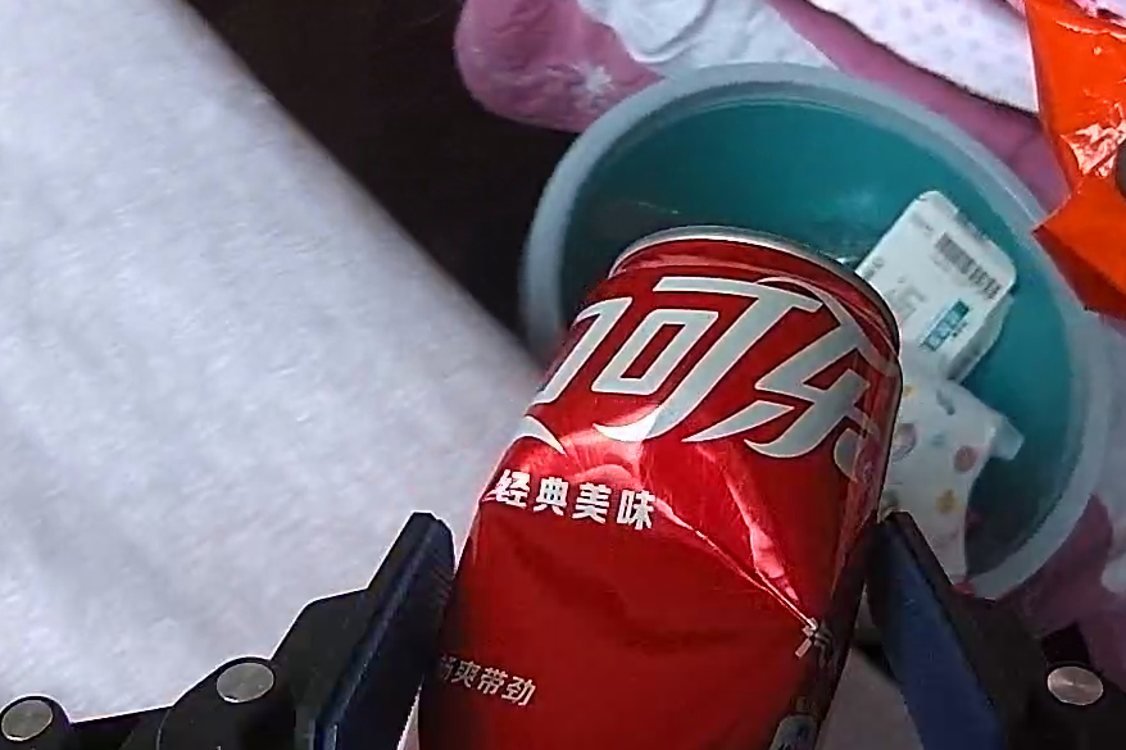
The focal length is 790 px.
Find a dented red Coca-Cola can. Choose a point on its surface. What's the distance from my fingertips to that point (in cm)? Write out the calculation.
Where the fingertips would meet: at (654, 539), depth ≈ 13.1 cm
Dented red Coca-Cola can: at (679, 566), depth ≈ 9.0 cm
Ahead = object depth - fingertip depth = 9.0 - 13.1 = -4.1 cm
Right of the fingertips ≈ 0.3 cm
Down from the fingertips ≈ -0.8 cm
Total distance = √(ahead² + right² + down²) = √((-4.1)² + 0.3² + (-0.8)²) = 4.2 cm
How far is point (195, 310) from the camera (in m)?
0.171
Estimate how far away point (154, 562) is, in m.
0.143
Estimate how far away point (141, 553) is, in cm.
14.3
